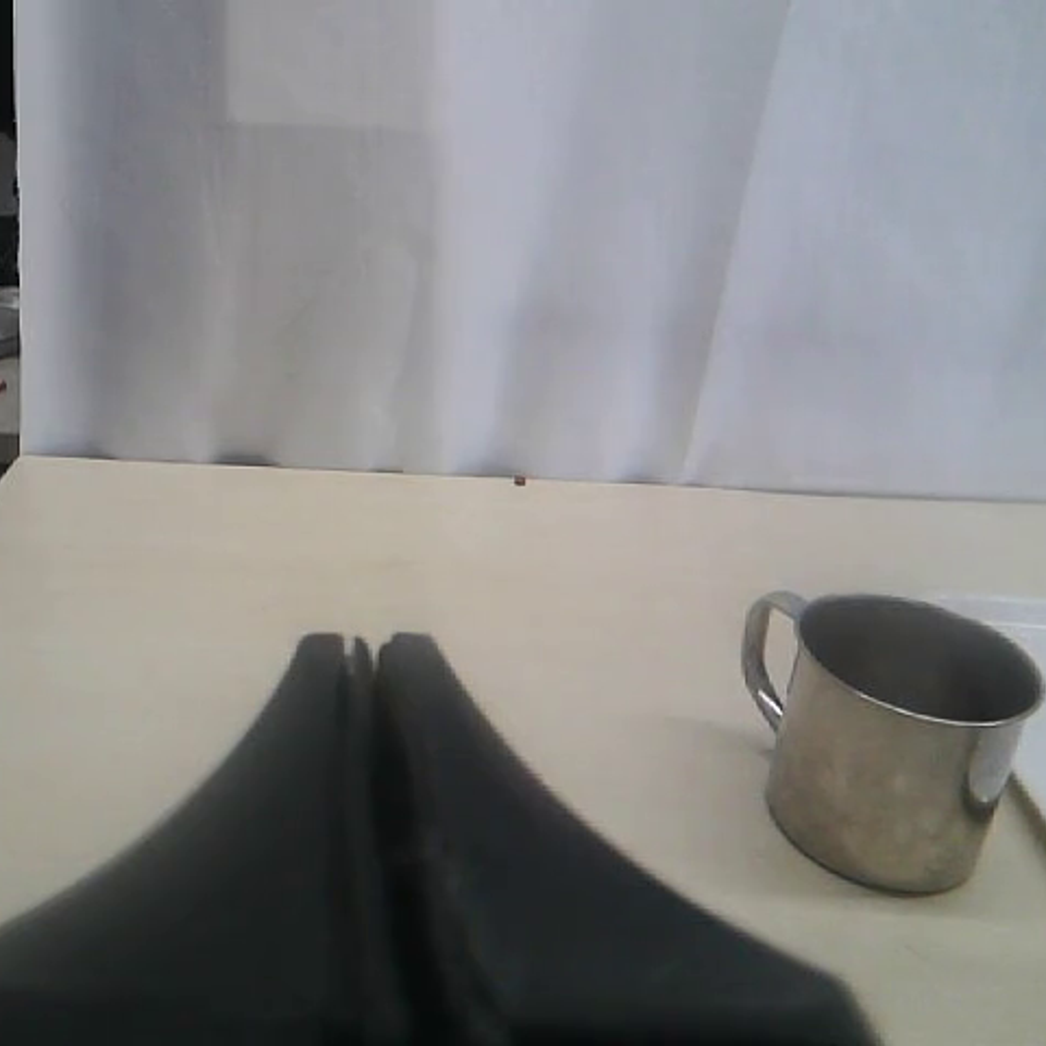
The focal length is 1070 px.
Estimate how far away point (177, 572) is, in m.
0.585
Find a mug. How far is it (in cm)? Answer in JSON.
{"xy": [925, 687], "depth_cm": 41.0}
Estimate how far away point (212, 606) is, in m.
0.553
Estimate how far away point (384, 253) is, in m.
0.642
